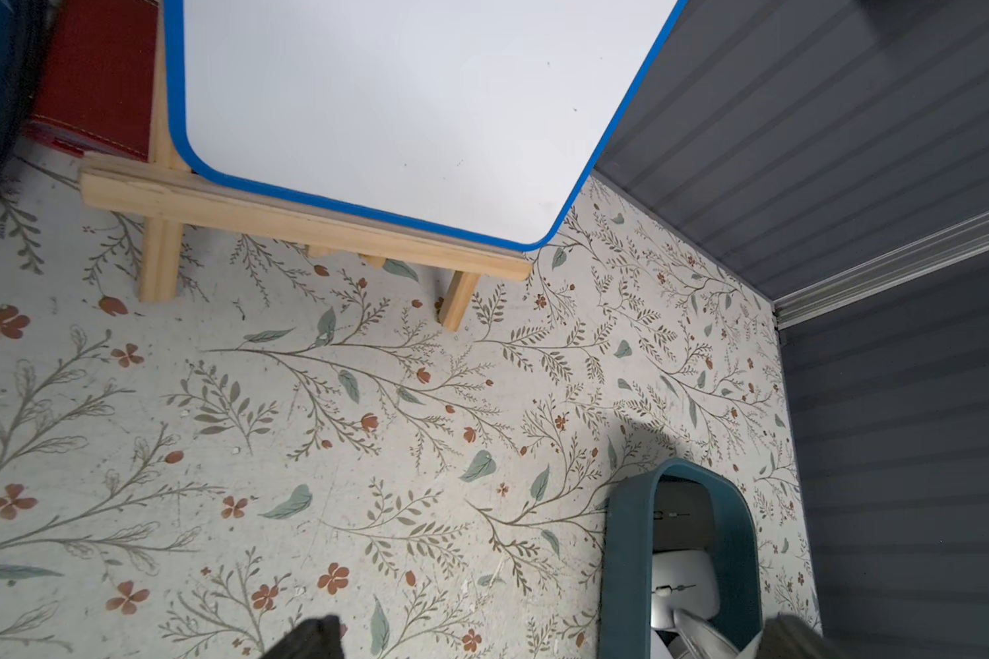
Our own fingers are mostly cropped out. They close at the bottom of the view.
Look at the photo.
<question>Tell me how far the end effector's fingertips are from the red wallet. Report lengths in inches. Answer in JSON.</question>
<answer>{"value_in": 13.4}</answer>
